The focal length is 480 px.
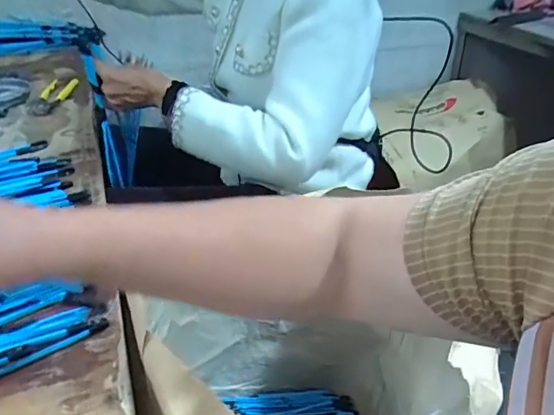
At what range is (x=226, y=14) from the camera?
940mm

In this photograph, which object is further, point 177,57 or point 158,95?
point 177,57

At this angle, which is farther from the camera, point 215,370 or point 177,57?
point 177,57

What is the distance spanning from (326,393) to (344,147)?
1.542ft

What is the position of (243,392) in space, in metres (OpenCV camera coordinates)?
(-0.063, 0.343, 0.882)

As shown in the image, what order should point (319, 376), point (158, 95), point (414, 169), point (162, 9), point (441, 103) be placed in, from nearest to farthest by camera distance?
1. point (158, 95)
2. point (319, 376)
3. point (162, 9)
4. point (414, 169)
5. point (441, 103)

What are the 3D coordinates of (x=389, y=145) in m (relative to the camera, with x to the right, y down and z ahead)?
(0.326, -0.181, 1.383)

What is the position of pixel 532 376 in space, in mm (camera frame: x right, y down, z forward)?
(106, 70, 198)

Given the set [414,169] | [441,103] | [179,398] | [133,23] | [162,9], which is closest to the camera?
[179,398]

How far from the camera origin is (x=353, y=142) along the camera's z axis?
886 mm

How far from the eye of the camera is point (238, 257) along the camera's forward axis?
30.8 cm

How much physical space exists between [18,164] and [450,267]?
20.27 inches

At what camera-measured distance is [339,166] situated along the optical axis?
0.885 meters

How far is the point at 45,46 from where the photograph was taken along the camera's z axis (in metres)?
1.390

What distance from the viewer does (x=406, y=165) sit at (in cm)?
136.2

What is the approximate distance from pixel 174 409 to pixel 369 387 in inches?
20.99

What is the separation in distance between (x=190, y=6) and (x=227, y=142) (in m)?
0.520

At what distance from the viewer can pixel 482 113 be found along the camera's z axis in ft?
4.823

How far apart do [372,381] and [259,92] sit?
54.2 cm

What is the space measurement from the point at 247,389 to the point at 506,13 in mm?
1227

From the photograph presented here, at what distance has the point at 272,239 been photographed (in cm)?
30.8

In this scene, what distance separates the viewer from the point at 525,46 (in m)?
1.421

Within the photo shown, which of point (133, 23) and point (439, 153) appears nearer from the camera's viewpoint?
point (439, 153)
